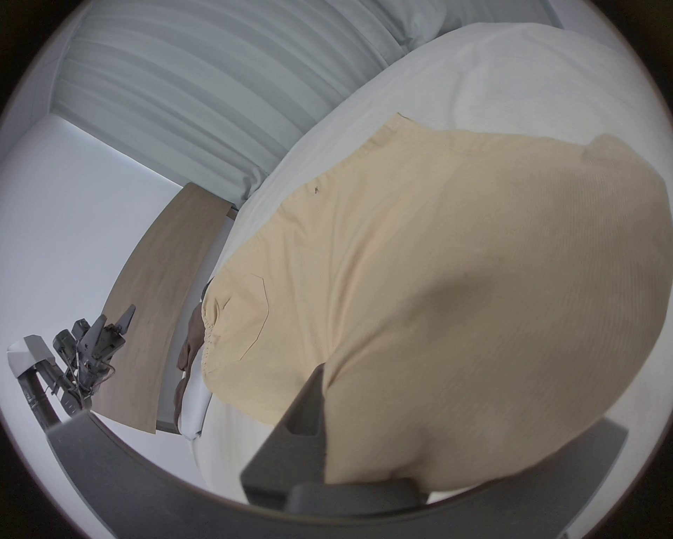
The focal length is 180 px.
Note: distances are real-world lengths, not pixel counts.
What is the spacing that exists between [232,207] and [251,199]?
342 millimetres

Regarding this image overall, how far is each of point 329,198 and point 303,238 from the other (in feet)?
0.181

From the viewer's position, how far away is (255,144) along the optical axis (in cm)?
94.7

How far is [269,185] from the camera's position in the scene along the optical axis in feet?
2.616

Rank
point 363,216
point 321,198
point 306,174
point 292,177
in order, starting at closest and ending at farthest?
point 363,216, point 321,198, point 306,174, point 292,177

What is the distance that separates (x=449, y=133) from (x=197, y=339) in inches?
24.38

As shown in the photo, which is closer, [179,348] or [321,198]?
[321,198]

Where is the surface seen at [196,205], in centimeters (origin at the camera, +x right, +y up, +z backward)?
(-96.0, 44.4, -102.5)

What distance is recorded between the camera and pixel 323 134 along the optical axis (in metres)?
0.541

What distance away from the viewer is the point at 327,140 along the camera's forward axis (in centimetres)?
44.5

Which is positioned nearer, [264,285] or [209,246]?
[264,285]

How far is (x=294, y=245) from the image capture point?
21.7 cm

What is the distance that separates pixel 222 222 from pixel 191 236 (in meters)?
0.260

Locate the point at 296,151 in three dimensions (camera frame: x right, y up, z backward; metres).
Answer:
(-0.192, 0.580, -0.783)

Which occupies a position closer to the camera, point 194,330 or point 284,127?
point 194,330

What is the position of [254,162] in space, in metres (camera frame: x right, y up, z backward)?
(-0.534, 0.706, -1.032)

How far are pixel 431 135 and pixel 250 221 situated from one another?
70.4 cm

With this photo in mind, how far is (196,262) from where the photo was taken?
90.9 centimetres

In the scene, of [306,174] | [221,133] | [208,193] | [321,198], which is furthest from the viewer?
[208,193]

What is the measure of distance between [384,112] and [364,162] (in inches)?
7.91

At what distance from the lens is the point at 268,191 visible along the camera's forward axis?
72.3 cm

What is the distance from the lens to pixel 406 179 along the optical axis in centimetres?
15.2

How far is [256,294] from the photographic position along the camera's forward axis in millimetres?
234
